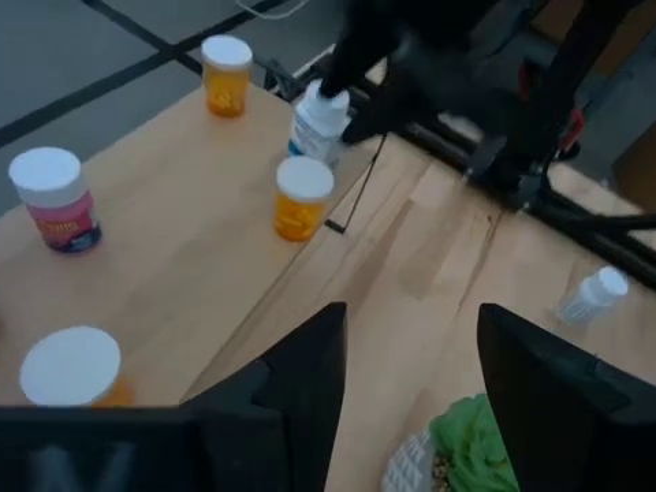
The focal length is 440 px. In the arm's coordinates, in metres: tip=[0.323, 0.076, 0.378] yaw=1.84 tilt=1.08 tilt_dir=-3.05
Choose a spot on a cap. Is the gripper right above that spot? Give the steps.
Cap: pixel (70, 368)
Where the gripper would land: below the picture
Gap right in the picture ~ -0.127 m
Gap up in the picture ~ 0.046 m
Picture right, in the arm's axes = (cos(yaw), sin(yaw)) = (cos(1.84), sin(1.84)) = (-0.266, 0.964)
Picture up, in the arm's axes = (-sin(yaw), cos(yaw)) = (-0.964, -0.266)
Move = gap right * picture right + gap up * picture up = -0.127 * (-0.266, 0.964) + 0.046 * (-0.964, -0.266) = (-0.011, -0.135) m
Target = tip + move = (0.323, 0.076) + (-0.011, -0.135) = (0.312, -0.059) m
Distance to move = sqrt((-0.011)**2 + (-0.135)**2) = 0.135 m
Lined up (within 0.02 m)? 0.135 >= 0.02, so no
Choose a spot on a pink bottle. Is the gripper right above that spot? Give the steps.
Pink bottle: pixel (45, 175)
Where the gripper would land: below the picture
Gap right in the picture ~ -0.183 m
Gap up in the picture ~ 0.159 m
Picture right, in the arm's axes = (cos(yaw), sin(yaw)) = (cos(1.84), sin(1.84)) = (-0.266, 0.964)
Picture up, in the arm's axes = (-sin(yaw), cos(yaw)) = (-0.964, -0.266)
Move = gap right * picture right + gap up * picture up = -0.183 * (-0.266, 0.964) + 0.159 * (-0.964, -0.266) = (-0.105, -0.219) m
Target = tip + move = (0.323, 0.076) + (-0.105, -0.219) = (0.218, -0.143) m
Distance to move = sqrt((-0.105)**2 + (-0.219)**2) = 0.243 m
Lined up (within 0.02 m)? 0.243 >= 0.02, so no
